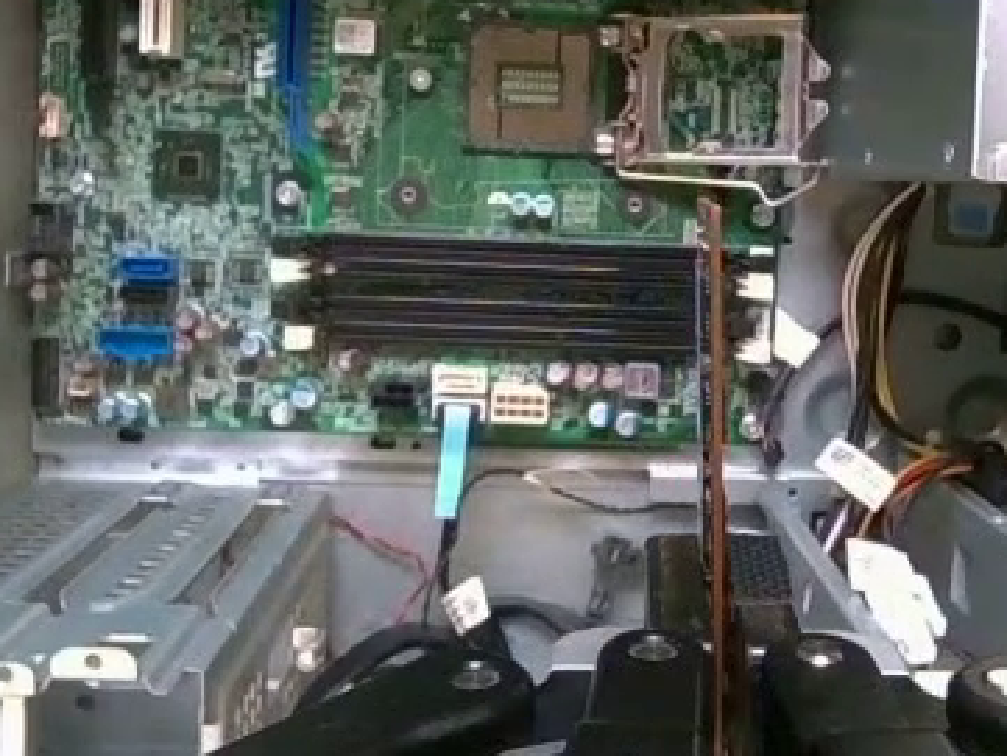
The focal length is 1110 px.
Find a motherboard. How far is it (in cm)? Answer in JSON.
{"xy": [417, 18], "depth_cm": 36.2}
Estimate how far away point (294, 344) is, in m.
0.343
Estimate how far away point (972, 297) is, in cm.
39.1
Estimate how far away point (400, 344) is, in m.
0.366
